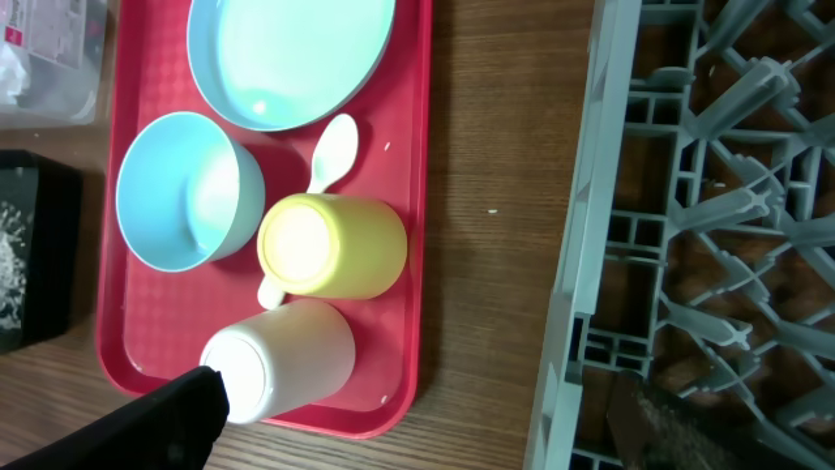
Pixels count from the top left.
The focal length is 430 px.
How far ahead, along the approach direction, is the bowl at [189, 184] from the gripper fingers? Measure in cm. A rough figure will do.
Approx. 27 centimeters.
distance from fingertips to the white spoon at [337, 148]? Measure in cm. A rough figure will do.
Approx. 24 centimeters.
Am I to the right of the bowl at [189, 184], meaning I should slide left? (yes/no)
Yes.
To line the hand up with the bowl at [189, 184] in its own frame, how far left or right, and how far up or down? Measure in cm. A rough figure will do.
19 centimeters to the left and 4 centimeters down.
